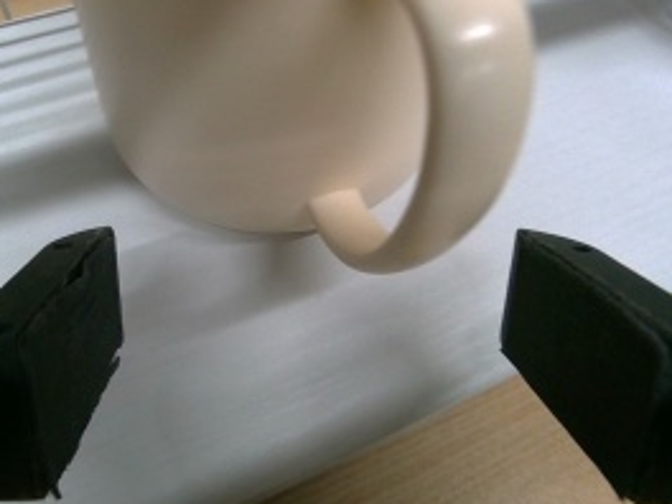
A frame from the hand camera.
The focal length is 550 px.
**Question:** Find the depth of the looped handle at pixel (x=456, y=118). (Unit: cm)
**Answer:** 5.9

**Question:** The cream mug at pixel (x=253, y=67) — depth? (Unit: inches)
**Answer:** 3.2

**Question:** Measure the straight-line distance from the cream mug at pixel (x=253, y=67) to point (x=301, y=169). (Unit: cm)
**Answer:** 2.5

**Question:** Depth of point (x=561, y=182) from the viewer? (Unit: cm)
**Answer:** 15.3

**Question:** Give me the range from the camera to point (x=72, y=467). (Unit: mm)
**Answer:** 103

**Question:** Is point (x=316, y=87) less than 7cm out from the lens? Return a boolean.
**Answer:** False

